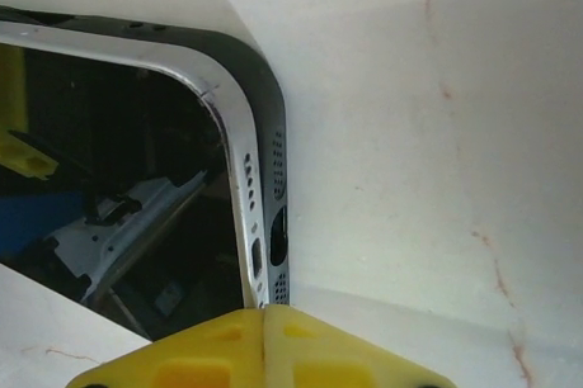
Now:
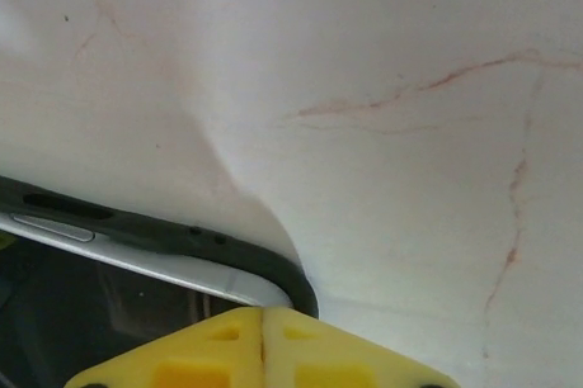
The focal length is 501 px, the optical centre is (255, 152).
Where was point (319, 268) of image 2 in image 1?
[228, 4]
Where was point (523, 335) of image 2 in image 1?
[484, 46]
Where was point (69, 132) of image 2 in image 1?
out of view
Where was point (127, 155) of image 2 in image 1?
out of view
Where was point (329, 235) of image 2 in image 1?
out of view
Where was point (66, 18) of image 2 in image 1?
out of view
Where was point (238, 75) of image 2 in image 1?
out of view
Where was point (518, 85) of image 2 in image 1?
out of view
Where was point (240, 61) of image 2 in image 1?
out of view
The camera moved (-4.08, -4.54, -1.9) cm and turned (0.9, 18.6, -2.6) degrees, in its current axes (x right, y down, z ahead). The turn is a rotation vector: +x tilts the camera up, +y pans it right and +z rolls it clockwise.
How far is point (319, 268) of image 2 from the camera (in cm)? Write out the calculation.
In image 1: (228, 4)
Lens distortion: small
Corrected for the turn = (228, 4) rotated by (-0.9, -18.6, 2.6) degrees = (64, -3)
Parallax in y = -3 − 268 = -271 px
Pixels from centre = -3 − 152 = -155 px
Depth = (focal length × move down − pixels from centre × move ahead) / parallax = (501 × (-4.54) − (-155) × (-1.9)) / (-271) = (-2274.54 − 294.5) / (-271) = -2569.04 / (-271) = 9.5 cm
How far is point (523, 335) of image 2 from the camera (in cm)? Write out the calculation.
In image 1: (484, 46)
Lens distortion: small
Corrected for the turn = (484, 46) rotated by (-0.9, -18.6, 2.6) degrees = (311, 69)
Parallax in y = 69 − 335 = -266 px
Pixels from centre = 69 − 152 = -83 px
Depth = (focal length × move down − pixels from centre × move ahead) / parallax = (501 × (-4.54) − (-83) × (-1.9)) / (-266) = (-2274.54 − 157.7) / (-266) = -2432.24 / (-266) = 9.1 cm
